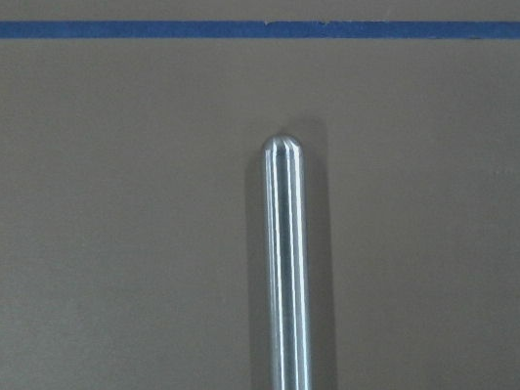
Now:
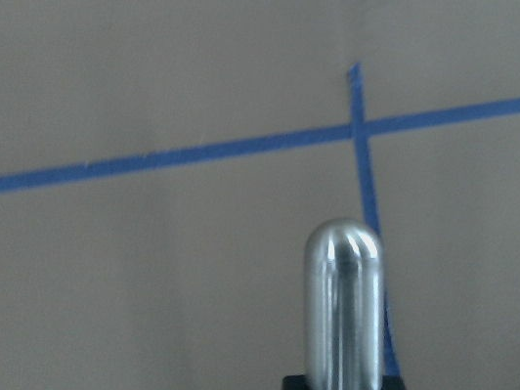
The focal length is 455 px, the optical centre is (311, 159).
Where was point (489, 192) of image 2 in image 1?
out of view
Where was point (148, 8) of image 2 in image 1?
out of view
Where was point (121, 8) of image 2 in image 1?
out of view
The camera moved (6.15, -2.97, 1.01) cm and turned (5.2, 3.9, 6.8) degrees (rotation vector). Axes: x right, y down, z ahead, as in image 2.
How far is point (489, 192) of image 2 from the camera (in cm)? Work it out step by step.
Match in image 1: out of view, so can't triangulate
Depth ~ 27.2 cm
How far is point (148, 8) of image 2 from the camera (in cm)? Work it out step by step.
Match in image 1: out of view, so can't triangulate
Depth ~ 25.1 cm
